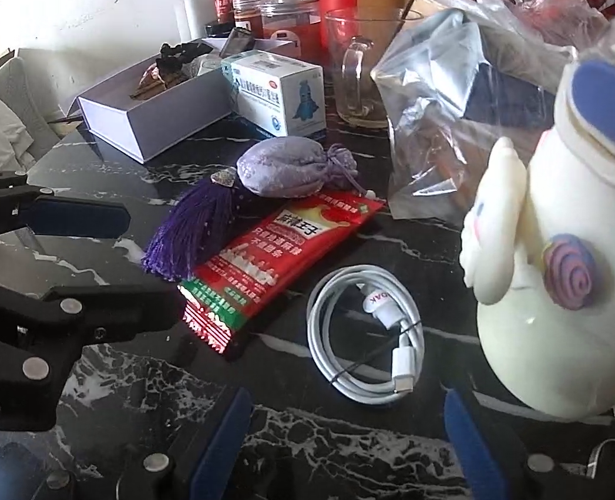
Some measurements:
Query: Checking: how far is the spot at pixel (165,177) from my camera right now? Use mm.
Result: roughly 309 millimetres
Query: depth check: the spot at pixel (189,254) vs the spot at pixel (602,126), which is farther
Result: the spot at pixel (189,254)
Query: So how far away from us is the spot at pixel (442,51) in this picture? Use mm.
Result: roughly 154 millimetres
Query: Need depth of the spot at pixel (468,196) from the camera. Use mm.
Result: roughly 191 millimetres
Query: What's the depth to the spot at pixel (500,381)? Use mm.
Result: roughly 148 millimetres
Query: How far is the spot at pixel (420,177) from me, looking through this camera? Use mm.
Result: roughly 209 millimetres
